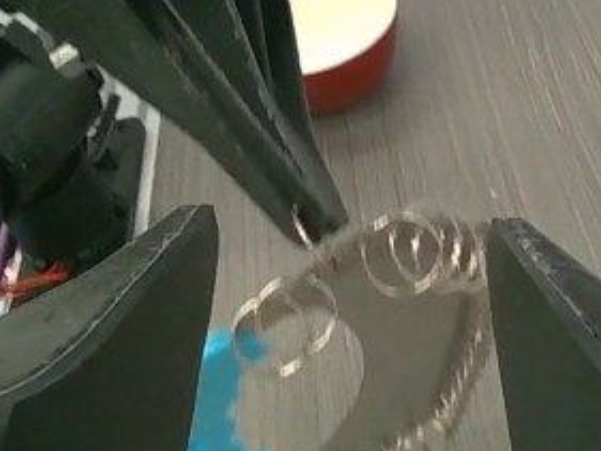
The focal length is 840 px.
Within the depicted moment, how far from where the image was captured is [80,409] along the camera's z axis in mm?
86

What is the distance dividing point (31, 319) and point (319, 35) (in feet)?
1.659

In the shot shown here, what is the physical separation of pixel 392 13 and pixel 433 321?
0.315 meters

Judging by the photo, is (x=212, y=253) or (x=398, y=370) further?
(x=398, y=370)

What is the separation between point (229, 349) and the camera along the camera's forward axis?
9.48 inches

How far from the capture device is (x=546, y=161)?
48.9 centimetres

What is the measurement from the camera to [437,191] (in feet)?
1.631

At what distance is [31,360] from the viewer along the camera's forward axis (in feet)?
0.278

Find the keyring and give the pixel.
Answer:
(381, 349)

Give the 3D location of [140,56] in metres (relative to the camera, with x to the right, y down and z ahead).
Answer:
(-0.038, -0.041, 0.200)

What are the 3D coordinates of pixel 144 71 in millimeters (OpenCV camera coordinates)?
(-37, -37, 202)

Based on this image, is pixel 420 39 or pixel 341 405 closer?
pixel 341 405

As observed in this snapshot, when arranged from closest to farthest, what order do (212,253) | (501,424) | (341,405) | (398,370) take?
1. (212,253)
2. (398,370)
3. (501,424)
4. (341,405)

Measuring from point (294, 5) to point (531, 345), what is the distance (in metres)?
0.501

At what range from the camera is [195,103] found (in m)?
0.206

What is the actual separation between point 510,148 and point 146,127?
0.856 feet

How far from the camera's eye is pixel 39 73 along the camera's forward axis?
0.450 meters

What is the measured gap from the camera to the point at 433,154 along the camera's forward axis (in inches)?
20.34
